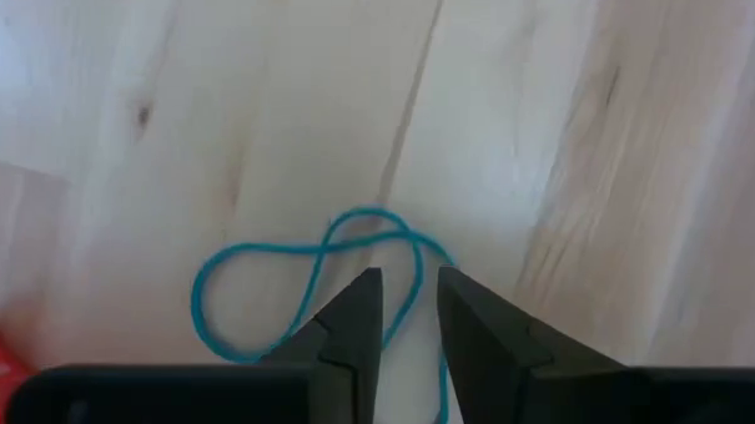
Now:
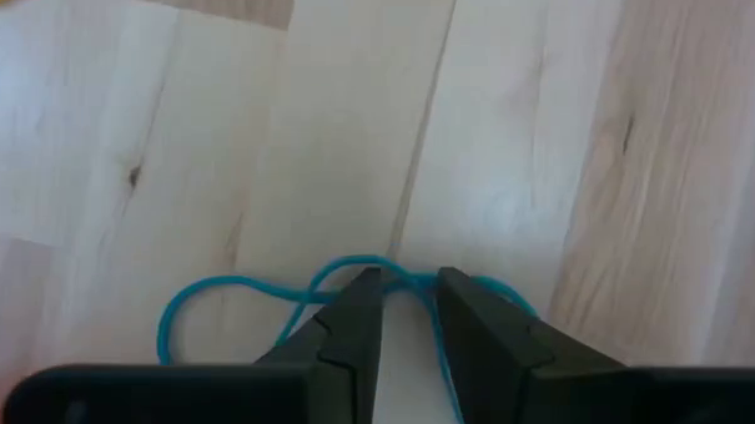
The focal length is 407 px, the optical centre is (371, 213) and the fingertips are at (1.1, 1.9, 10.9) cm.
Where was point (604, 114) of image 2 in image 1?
[589, 72]
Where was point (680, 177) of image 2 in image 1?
[657, 133]
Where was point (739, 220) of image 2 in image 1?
[706, 178]
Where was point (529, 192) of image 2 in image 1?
[513, 150]
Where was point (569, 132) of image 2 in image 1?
[555, 90]
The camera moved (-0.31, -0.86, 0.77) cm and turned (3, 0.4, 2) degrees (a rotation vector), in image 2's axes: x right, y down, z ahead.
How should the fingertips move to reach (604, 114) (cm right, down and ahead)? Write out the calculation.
Same point in image 1: (589, 72)
Lens distortion: small
With the camera's turn undone = (589, 72) rotated by (-3, -0.4, -2) degrees = (577, 89)
Disparity in x = 577 - 604 = -27 px
Pixels from centre = 577 - 371 = 206 px
Depth = (focal length · move right - pixels from centre · move ahead) / disparity = (407 · (-0.31) - 206 · 0.77) / (-27) = (-126.17 - 158.62) / (-27) = -284.79 / (-27) = 10.5 cm
Right of the camera = (x - centre x) · depth / focal length = (604 - 371) · 10.5 / 407 = 6.0 cm
Down from the camera = (y - centre y) · depth / focal length = (114 - 213) · 10.5 / 407 = -2.6 cm
From the fingertips = (right, down, depth) - fingertips = (6.0, -2.6, 10.5) - (1.1, 1.9, 10.9) = (4.9, -4.5, -0.4) cm
If I closed now, would that point be between the fingertips? no
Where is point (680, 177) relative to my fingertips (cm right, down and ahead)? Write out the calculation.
Same point in image 1: (657, 133)
Lens distortion: small
With the camera's turn undone = (657, 133) rotated by (-3, -0.4, -2) degrees = (648, 146)
Disparity in x = 648 - 680 = -32 px
Pixels from centre = 648 - 371 = 277 px
Depth = (focal length · move right - pixels from centre · move ahead) / disparity = (407 · (-0.31) - 277 · 0.77) / (-32) = (-126.17 - 213.29) / (-32) = -339.46 / (-32) = 10.6 cm
Right of the camera ≈ 8.2 cm
Down from the camera ≈ -0.9 cm
From the fingertips = (right, down, depth) - fingertips = (8.2, -0.9, 10.6) - (1.1, 1.9, 10.9) = (7.1, -2.8, -0.3) cm
If I closed now, would that point be between the fingertips? no
